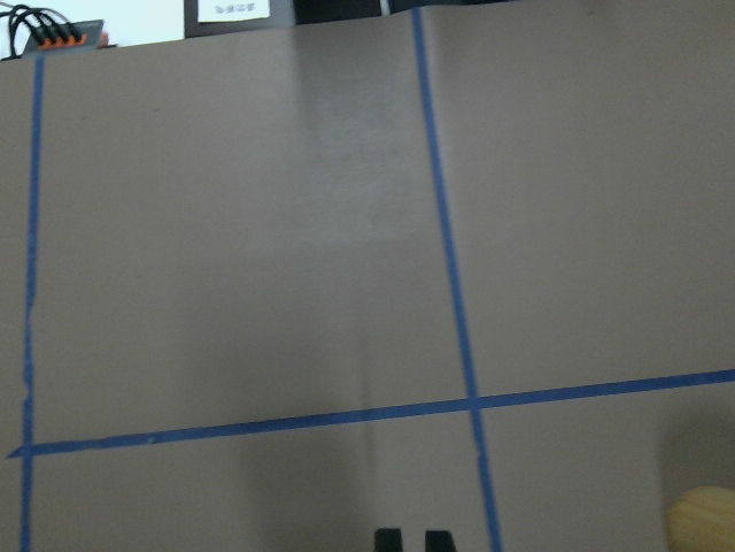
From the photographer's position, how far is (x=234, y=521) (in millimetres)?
455

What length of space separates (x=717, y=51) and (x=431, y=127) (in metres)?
0.302

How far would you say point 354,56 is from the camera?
1.798ft

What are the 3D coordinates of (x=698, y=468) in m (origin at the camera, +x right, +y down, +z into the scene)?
(0.282, 0.166, 0.453)

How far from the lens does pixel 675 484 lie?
0.451m

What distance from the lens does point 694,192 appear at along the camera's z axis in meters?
0.505

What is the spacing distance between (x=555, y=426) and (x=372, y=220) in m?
0.248

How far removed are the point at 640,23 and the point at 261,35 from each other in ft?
1.288

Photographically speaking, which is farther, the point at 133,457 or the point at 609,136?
the point at 609,136

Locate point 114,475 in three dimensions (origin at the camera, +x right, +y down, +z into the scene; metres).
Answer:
(-0.224, 0.177, 0.467)

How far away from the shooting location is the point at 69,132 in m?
0.540

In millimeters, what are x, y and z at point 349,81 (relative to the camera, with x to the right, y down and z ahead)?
(-20, -197, 542)

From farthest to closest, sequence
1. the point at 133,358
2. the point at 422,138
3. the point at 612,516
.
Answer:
the point at 422,138, the point at 133,358, the point at 612,516

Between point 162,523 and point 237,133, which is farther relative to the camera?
point 237,133

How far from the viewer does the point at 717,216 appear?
0.499m

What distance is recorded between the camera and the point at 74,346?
0.493 metres

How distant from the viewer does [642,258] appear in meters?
0.494

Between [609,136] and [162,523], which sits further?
[609,136]

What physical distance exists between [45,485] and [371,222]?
0.375 m

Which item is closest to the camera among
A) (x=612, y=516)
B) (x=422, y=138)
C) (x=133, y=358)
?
(x=612, y=516)

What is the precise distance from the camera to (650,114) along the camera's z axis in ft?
1.717

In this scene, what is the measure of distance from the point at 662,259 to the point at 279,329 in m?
0.360

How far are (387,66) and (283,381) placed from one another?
0.331 meters
